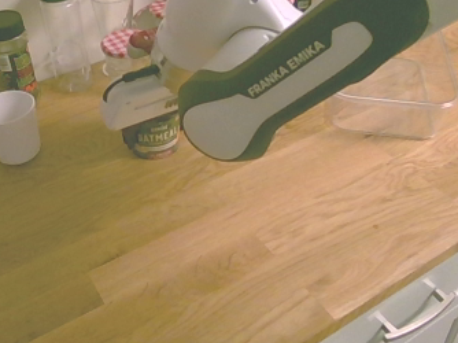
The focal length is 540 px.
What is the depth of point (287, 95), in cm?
43.0
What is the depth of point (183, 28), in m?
0.55
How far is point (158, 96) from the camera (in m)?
0.66
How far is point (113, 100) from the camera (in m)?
0.63
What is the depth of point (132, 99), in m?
0.62
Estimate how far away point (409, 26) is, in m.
0.35
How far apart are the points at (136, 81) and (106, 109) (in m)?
0.06
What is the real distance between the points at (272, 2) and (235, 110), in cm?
12.1
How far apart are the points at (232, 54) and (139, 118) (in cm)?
20.6
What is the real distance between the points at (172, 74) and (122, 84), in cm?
5.8
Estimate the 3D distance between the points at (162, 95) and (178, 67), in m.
0.07
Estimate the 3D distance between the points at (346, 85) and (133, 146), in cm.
41.1
